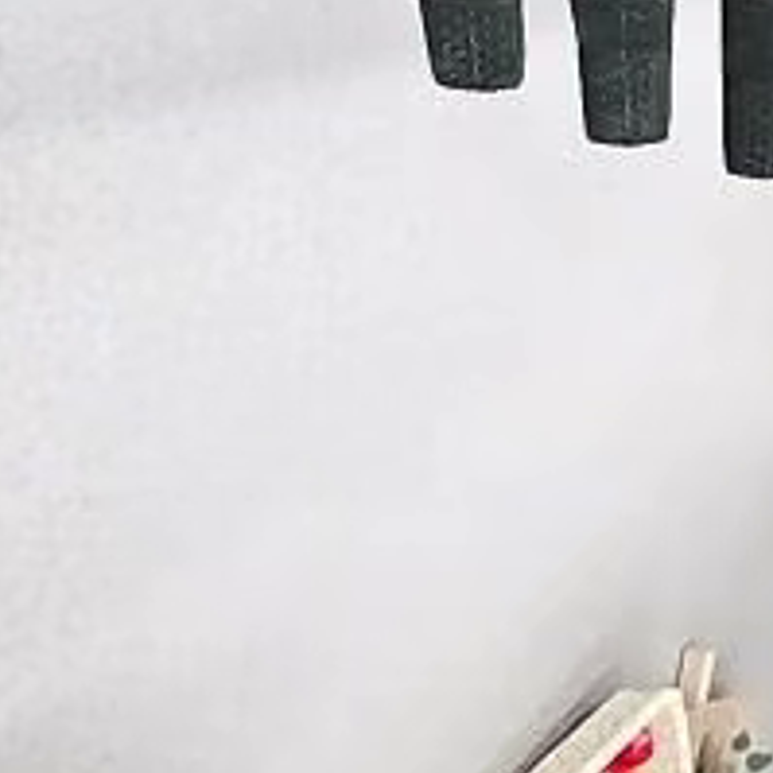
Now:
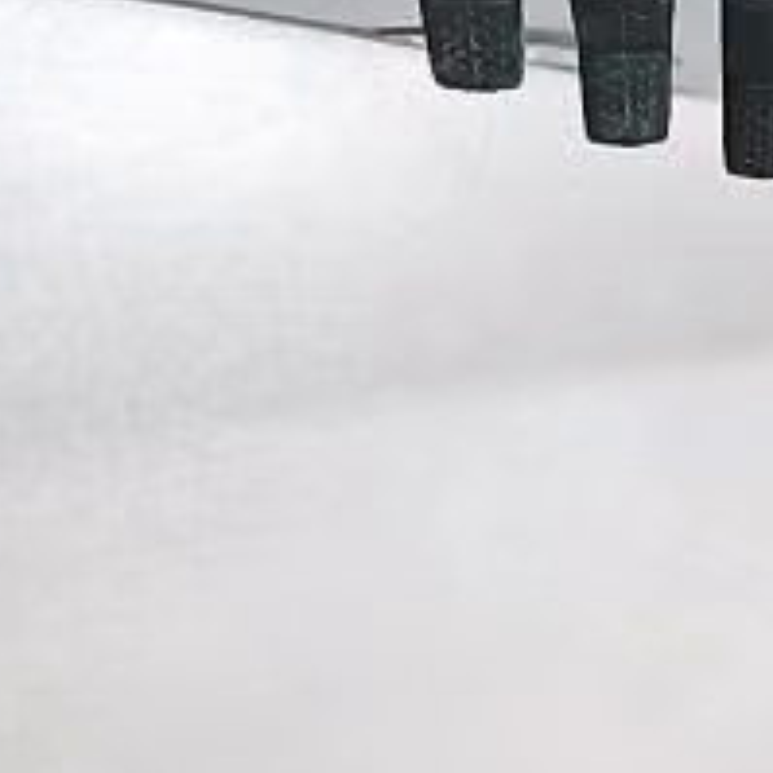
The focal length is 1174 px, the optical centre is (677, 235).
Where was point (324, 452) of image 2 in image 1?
[74, 150]
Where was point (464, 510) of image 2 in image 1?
[256, 199]
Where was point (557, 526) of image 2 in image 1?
[366, 206]
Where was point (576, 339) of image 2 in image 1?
[354, 7]
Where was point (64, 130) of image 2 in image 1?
out of view
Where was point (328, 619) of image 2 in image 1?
[120, 323]
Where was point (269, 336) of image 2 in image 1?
out of view
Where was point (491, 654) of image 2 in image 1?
[315, 339]
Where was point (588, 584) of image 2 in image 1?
[411, 261]
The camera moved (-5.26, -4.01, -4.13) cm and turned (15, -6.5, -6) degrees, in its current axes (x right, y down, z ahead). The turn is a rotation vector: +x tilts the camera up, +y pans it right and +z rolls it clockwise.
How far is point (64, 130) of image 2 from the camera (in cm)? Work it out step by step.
Match in image 1: out of view, so can't triangulate
Depth ~ 68.4 cm
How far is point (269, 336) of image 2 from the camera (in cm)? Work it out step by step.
Match in image 1: out of view, so can't triangulate
Depth ~ 79.7 cm
